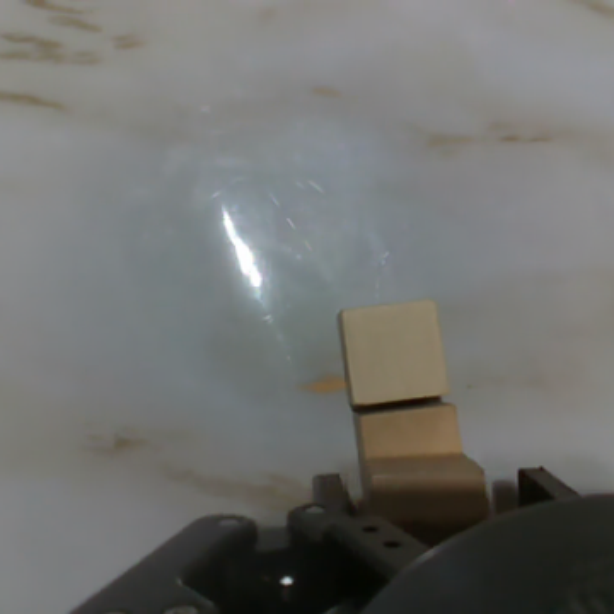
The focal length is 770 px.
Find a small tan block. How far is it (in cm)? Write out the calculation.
Location: (394, 355)
Endpoints: (343, 359), (441, 346)
Span in pixels = √((441 − 343)² + (359 − 346)²) = 99 px
Physical span ≈ 3.0 cm
Distance = focal length × physical span ÷ span in pixels = 770 × 3.0 ÷ 99 = 23.3 cm
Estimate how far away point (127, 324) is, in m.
0.265
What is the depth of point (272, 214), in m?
0.267
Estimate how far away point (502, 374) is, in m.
0.262
